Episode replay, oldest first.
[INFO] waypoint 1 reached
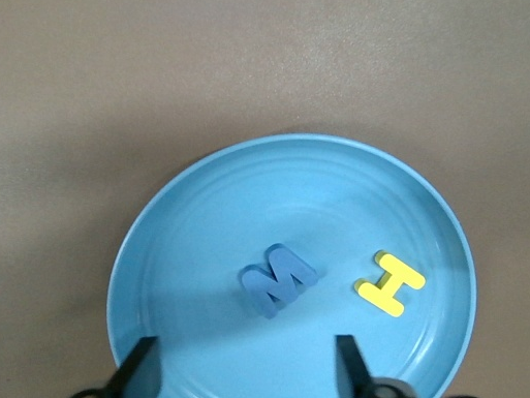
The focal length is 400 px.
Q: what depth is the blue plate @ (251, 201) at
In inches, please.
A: approx. 8.6 inches
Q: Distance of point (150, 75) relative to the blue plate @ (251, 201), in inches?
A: approx. 3.3 inches
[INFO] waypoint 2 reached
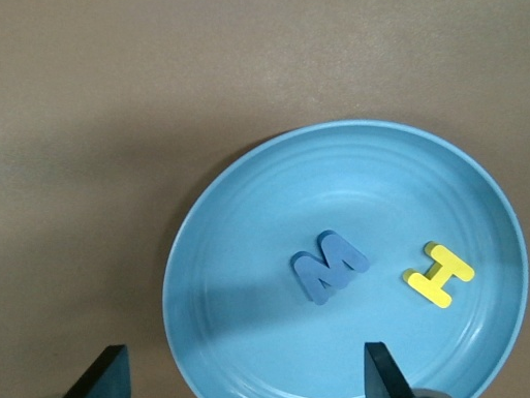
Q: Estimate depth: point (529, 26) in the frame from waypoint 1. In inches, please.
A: approx. 8.3 inches
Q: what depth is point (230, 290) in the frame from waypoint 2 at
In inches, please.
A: approx. 9.0 inches
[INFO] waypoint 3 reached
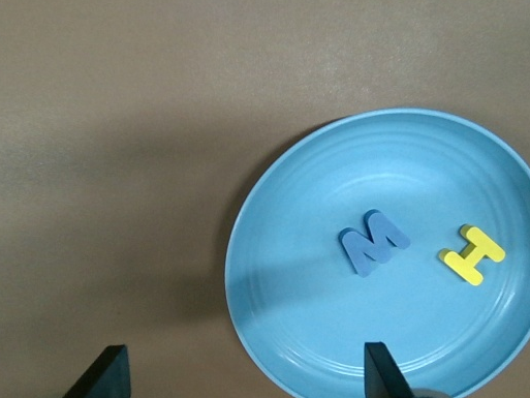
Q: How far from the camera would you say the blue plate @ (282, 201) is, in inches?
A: approx. 9.5 inches
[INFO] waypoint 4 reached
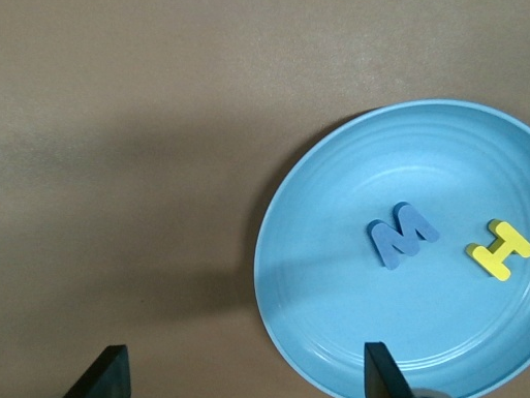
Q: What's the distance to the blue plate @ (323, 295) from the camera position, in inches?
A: approx. 10.1 inches
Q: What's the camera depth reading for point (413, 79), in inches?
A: approx. 9.2 inches
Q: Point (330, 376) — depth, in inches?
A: approx. 10.1 inches
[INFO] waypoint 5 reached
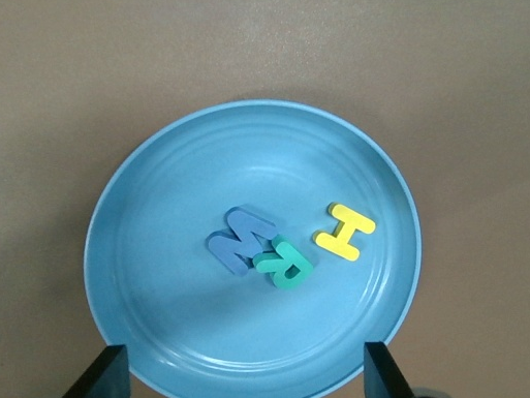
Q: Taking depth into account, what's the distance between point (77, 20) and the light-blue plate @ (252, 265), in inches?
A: approx. 6.7 inches
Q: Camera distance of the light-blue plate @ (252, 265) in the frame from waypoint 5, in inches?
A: approx. 10.0 inches
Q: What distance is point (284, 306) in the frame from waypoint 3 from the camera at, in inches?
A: approx. 10.2 inches
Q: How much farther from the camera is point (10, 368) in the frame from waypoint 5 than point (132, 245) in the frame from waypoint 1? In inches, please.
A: 2.1 inches
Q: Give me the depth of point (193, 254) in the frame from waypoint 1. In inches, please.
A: approx. 8.8 inches
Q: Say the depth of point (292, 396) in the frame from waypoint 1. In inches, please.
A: approx. 9.6 inches
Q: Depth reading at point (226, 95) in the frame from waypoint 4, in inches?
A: approx. 9.3 inches
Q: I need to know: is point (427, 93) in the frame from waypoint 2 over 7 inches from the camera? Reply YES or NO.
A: YES
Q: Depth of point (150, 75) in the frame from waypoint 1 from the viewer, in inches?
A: approx. 8.2 inches
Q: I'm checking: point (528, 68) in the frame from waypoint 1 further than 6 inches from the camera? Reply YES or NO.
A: YES
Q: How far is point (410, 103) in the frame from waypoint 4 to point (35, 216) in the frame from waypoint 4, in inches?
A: approx. 9.2 inches
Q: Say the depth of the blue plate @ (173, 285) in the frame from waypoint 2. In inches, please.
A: approx. 8.2 inches
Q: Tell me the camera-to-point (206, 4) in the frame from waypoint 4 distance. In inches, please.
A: approx. 8.9 inches
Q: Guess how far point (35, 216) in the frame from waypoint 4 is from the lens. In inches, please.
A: approx. 9.9 inches
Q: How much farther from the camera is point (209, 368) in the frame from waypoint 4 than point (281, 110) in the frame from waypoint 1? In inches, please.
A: 2.4 inches
